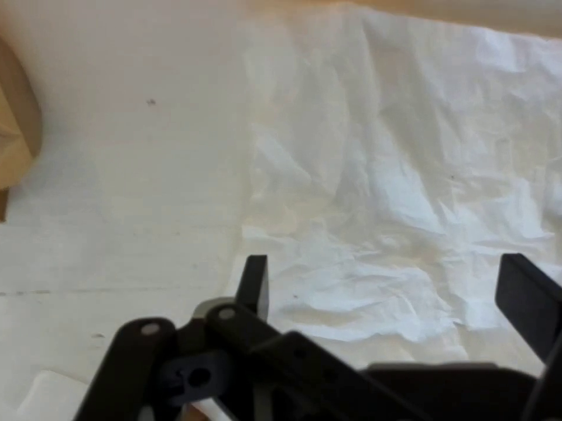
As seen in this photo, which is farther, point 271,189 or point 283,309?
point 283,309

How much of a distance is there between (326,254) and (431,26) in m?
0.13

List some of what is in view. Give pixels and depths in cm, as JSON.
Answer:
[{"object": "paper towel", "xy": [424, 175], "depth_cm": 22.3}]

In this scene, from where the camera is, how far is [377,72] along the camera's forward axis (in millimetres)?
200

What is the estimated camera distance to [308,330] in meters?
0.26

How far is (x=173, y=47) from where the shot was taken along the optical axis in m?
0.20

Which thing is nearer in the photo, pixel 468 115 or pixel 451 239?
pixel 468 115

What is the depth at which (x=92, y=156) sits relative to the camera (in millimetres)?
212

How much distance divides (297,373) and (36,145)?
0.541 feet

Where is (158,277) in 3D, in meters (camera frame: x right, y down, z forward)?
(-0.067, 0.037, 0.240)

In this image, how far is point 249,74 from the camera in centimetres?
19.4

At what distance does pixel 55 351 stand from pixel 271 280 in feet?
0.43

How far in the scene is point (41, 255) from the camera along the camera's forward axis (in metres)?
0.23

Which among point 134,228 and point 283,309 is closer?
point 134,228

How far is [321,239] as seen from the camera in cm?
23.4

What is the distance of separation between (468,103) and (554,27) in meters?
0.05

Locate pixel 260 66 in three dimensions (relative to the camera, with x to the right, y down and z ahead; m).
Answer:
(-0.009, -0.063, 0.189)

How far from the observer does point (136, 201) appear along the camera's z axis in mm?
222
